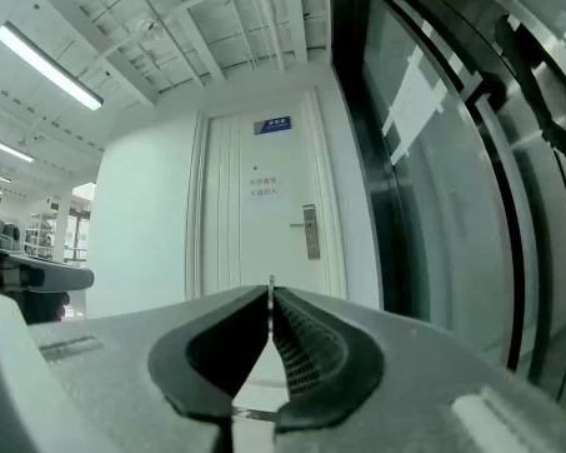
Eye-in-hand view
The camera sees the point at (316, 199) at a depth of 1146 mm.
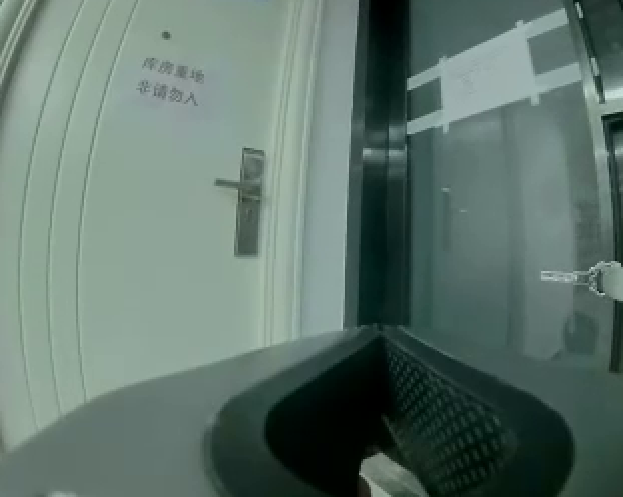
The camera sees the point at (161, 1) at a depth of 753 mm.
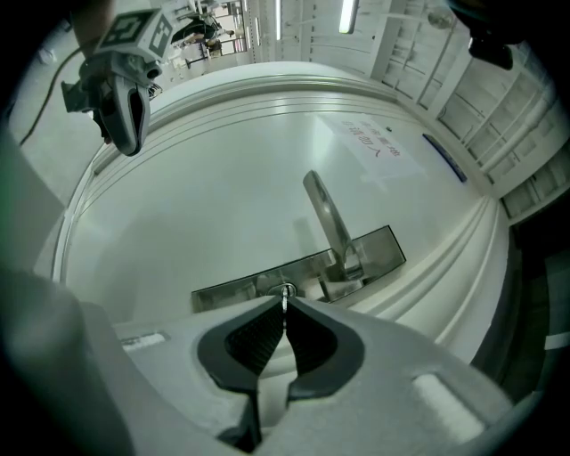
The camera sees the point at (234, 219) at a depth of 209 mm.
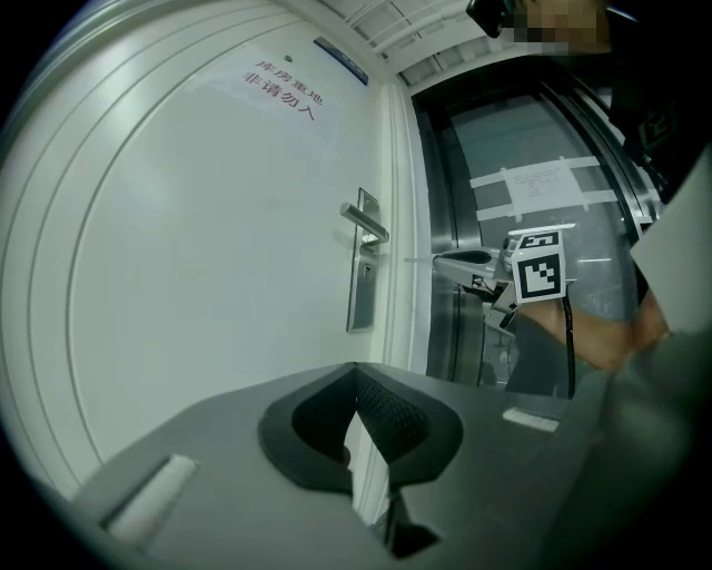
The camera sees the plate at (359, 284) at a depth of 352 mm.
